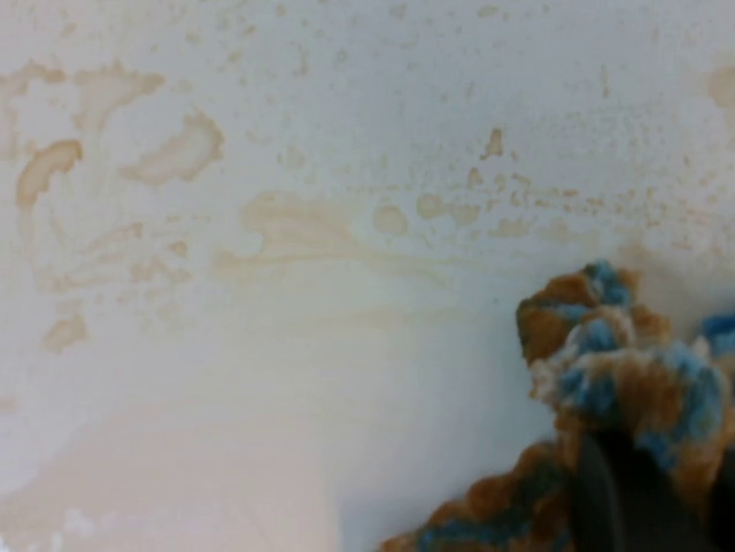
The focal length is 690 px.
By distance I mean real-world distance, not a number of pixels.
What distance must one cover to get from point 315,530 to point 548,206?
0.081m

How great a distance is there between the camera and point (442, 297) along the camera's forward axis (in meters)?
0.142

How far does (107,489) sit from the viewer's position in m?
0.152

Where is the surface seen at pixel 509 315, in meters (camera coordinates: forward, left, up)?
(0.139, -0.030, -0.006)

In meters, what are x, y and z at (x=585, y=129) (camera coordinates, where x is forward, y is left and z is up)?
(0.140, -0.045, 0.031)

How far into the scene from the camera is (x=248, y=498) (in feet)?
0.477

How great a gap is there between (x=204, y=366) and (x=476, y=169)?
0.071 meters

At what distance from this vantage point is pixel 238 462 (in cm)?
14.7

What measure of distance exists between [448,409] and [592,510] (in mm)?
35

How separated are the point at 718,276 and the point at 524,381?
0.041 meters

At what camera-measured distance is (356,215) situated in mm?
147

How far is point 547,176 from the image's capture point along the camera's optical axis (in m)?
0.140

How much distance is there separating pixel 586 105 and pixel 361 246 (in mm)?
53

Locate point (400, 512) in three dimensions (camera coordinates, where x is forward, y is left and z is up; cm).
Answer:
(14.0, -0.8, -4.6)

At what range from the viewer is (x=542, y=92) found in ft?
0.466

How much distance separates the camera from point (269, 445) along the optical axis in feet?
0.478

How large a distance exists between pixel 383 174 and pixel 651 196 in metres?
0.053

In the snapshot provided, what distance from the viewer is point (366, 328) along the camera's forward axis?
144 mm
